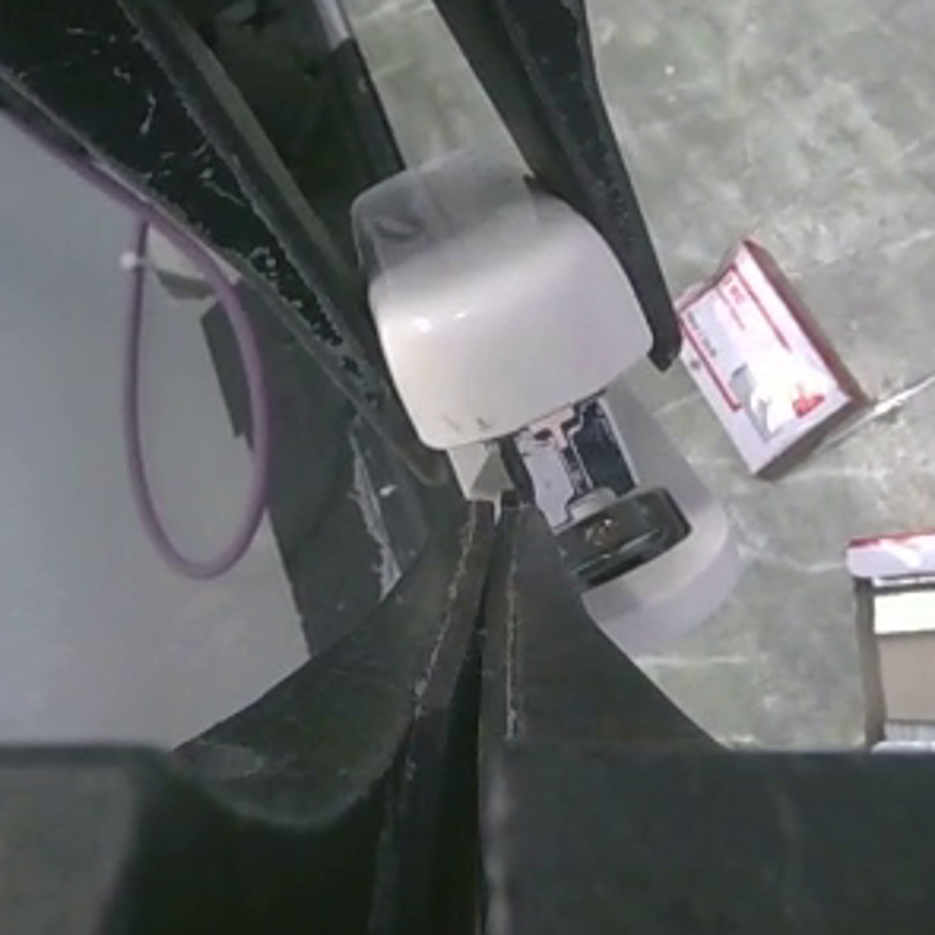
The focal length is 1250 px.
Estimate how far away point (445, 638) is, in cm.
10.1
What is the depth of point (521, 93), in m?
0.147
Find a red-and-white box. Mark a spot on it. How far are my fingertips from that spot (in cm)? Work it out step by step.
Where the fingertips would meet: at (498, 535), depth ≈ 14.9 cm
Red-and-white box: at (762, 362), depth ≈ 39.3 cm
Forward = object depth − fingertip depth = 39.3 − 14.9 = 24.4 cm
Right of the fingertips ≈ 7.4 cm
Down from the fingertips ≈ -2.4 cm
Distance = √(forward² + right² + down²) = √(24.4² + 7.4² + (-2.4)²) = 25.6 cm
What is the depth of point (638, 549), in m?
0.148
